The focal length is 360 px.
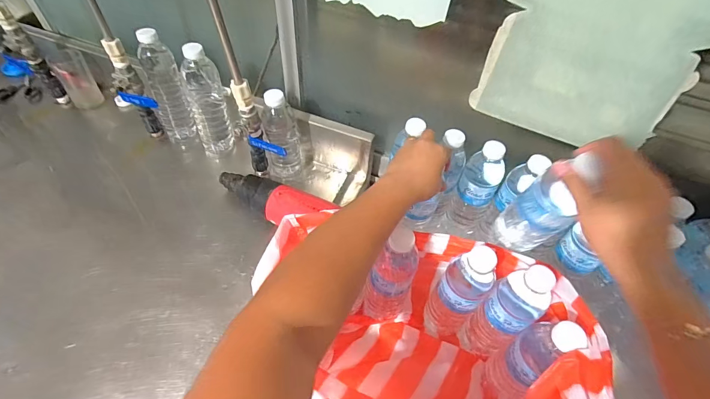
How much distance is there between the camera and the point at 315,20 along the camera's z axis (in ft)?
1.934

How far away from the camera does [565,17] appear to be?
42.3cm

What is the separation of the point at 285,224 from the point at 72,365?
33.7 centimetres

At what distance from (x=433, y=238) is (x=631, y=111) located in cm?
29.9

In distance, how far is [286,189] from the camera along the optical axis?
58.0cm

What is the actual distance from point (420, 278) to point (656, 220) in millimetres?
339

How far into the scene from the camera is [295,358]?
244 millimetres

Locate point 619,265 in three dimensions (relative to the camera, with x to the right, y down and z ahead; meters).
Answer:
(0.220, 0.055, 0.300)

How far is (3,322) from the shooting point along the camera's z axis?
0.486 meters

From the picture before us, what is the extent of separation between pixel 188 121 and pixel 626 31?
2.338 feet

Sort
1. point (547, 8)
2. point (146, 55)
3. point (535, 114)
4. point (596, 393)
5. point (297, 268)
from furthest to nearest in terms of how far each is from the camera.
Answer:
1. point (146, 55)
2. point (535, 114)
3. point (547, 8)
4. point (596, 393)
5. point (297, 268)

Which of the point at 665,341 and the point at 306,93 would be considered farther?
the point at 306,93

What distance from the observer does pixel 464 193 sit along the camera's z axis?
59.4 centimetres

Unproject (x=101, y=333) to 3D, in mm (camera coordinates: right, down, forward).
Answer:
(-352, 187, 501)

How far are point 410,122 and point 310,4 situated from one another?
0.790 ft

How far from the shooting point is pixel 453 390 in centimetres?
49.2

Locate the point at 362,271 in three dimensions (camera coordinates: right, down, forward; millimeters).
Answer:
(7, 63, 319)

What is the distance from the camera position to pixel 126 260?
55.4 centimetres

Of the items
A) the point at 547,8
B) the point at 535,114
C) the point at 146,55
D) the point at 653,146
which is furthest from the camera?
the point at 653,146

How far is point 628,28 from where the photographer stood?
1.325 feet

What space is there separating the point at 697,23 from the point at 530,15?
161 mm

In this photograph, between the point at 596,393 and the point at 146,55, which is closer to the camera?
the point at 596,393

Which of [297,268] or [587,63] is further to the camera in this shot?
[587,63]
